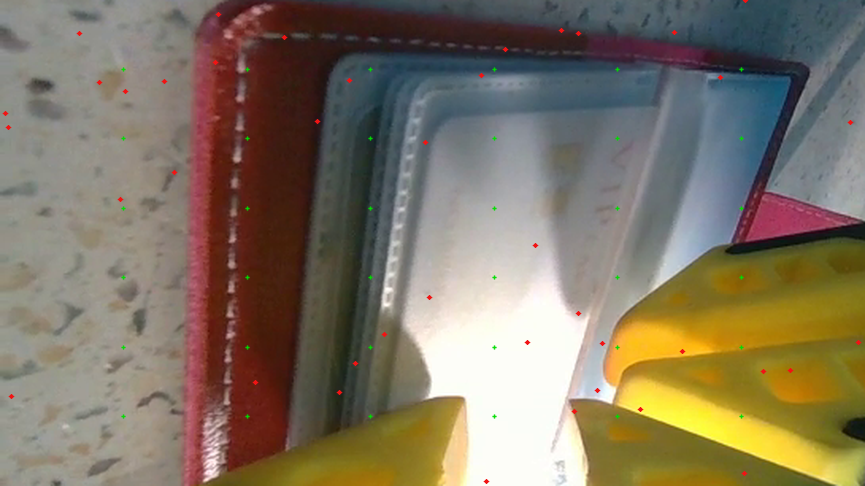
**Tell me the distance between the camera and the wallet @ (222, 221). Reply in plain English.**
Approximately 2.4 inches.

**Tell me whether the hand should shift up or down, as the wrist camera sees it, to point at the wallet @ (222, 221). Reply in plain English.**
Up, as the camera sees it.

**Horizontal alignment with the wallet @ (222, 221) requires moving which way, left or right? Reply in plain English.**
Should be left.

